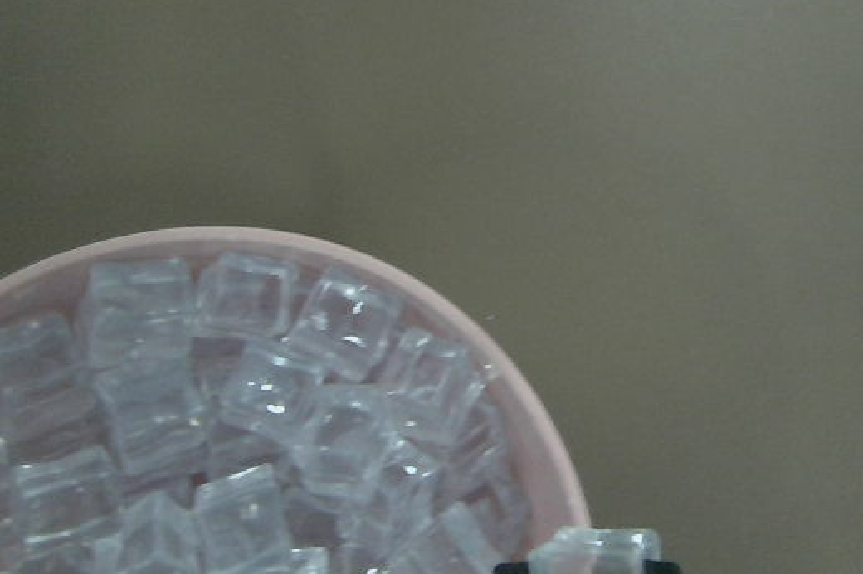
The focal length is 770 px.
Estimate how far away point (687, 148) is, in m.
0.313
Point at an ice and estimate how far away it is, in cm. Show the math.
Pixel: (344, 314)
Opposite edges: (306, 304), (386, 347)
Size in the image = √((386 − 306)² + (347 − 304)²) = 91 px
Actual size ≈ 2.6 cm
Depth = focal length × actual size ÷ size in the image = 770 × 2.6 ÷ 91 = 22.0 cm
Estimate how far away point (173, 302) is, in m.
0.220
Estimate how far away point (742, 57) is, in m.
0.323
